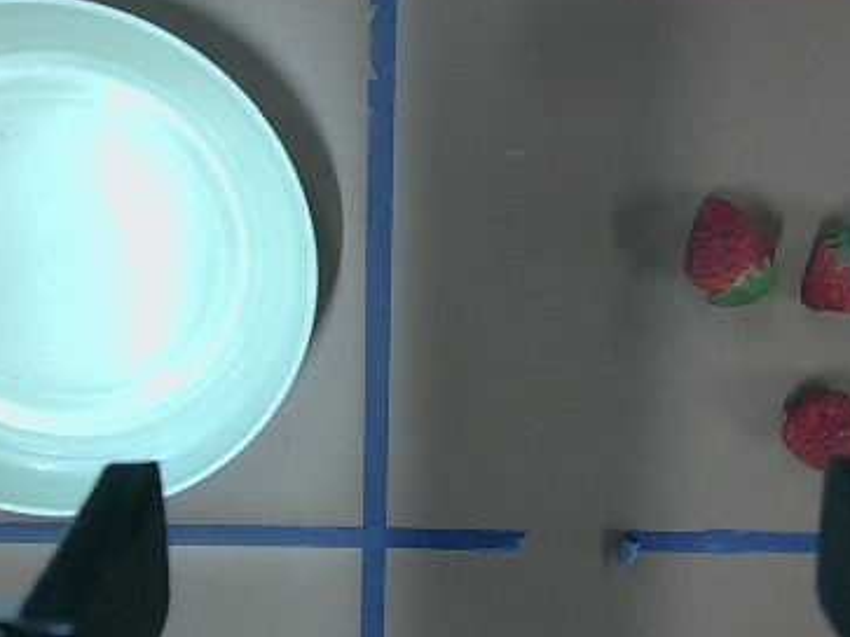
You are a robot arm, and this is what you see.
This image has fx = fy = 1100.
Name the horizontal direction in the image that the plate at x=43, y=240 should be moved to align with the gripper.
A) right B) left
A
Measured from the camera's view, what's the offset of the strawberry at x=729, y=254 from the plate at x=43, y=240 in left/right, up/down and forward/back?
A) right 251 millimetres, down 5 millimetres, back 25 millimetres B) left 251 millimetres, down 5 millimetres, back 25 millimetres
A
